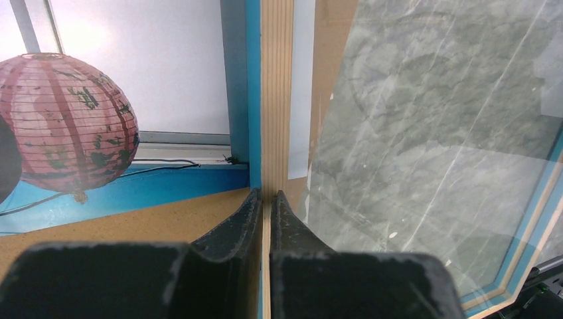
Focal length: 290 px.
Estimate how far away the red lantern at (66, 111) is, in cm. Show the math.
Real size: about 5.9 cm
Edge pixels: (48, 52), (90, 188)
Apparent size = sqrt((90 - 48)^2 + (188 - 52)^2) = 142 px
Distance from the camera = focal length * real size / apparent size = 290 * 5.9 / 142 = 12.0 cm
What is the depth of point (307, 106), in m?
0.159
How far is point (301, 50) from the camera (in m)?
0.146
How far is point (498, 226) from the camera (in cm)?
30.9
